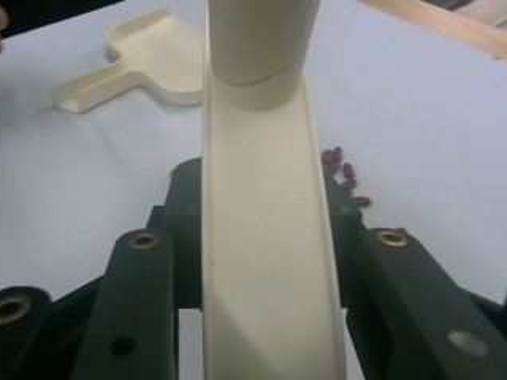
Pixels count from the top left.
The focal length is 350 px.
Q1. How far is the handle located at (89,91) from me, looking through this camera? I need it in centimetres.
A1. 32.3 centimetres from the camera.

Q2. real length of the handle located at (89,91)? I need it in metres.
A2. 0.084 metres, roughly.

